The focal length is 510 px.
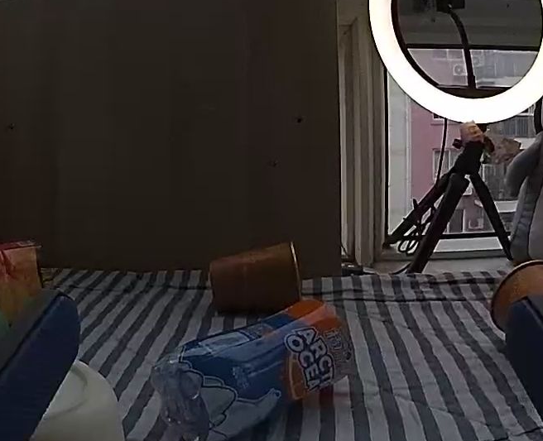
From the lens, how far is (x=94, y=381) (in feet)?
0.628

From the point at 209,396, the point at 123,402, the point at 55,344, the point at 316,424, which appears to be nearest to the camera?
the point at 55,344

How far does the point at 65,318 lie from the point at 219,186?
538 millimetres

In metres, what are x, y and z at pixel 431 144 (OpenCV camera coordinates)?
(0.232, -0.107, 0.710)

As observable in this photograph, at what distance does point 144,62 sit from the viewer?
2.101 ft

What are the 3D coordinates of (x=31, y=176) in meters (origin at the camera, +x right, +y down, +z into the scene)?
(-0.340, -0.053, 0.668)

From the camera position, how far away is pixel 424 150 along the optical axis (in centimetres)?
71.6

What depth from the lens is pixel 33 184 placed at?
66.8 cm

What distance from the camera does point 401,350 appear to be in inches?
16.47

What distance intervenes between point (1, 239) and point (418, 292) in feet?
1.884

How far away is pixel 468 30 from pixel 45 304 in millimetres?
651

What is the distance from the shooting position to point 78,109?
655 millimetres

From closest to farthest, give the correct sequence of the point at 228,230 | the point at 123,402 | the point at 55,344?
the point at 55,344 < the point at 123,402 < the point at 228,230

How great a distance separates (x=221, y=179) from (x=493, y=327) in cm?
36.5

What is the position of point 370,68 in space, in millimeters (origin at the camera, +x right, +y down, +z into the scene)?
(133, -203, 658)

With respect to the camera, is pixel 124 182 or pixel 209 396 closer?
pixel 209 396

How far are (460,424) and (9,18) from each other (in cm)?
77.5

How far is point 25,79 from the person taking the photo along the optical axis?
665 mm

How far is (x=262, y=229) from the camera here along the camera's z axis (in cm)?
63.1

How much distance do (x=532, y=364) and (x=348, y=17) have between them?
62.4 centimetres

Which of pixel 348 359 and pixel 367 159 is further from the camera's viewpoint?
pixel 367 159

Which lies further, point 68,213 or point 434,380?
point 68,213

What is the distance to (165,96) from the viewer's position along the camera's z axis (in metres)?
0.639
